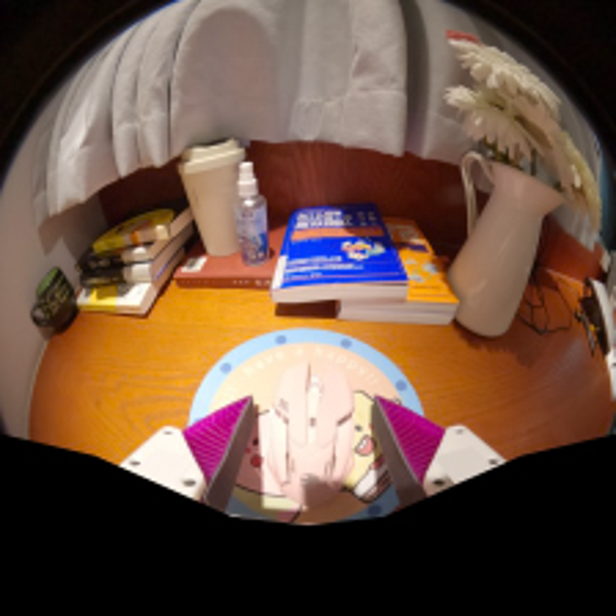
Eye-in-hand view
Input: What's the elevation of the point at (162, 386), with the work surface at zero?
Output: 0.0 cm.
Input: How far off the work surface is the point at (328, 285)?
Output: 5.2 cm.
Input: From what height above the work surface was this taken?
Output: 21.2 cm.
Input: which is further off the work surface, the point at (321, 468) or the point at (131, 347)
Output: The point at (321, 468).
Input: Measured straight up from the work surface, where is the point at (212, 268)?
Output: 2.4 cm.
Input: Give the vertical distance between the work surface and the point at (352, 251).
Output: 5.6 cm.
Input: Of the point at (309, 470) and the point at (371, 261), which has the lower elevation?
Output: The point at (309, 470).
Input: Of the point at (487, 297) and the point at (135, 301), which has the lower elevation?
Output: The point at (135, 301).
